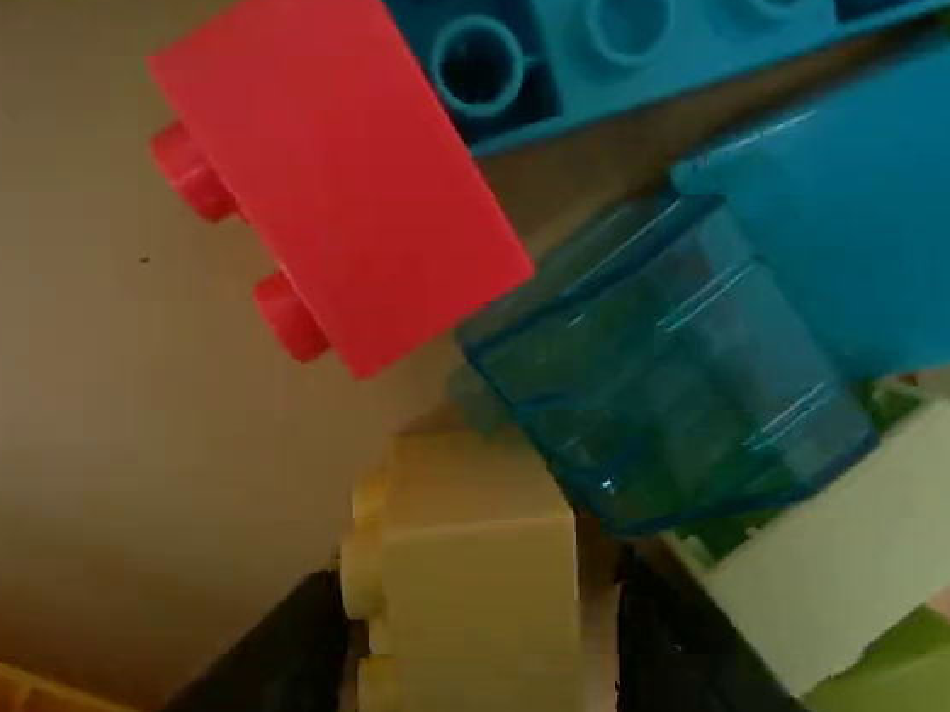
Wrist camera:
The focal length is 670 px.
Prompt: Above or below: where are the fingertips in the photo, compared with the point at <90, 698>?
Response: Above.

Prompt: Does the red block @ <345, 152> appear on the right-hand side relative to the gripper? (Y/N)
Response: N.

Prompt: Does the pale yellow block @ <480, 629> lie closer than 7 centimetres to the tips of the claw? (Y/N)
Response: Y.

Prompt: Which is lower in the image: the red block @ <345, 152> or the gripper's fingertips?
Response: The gripper's fingertips.

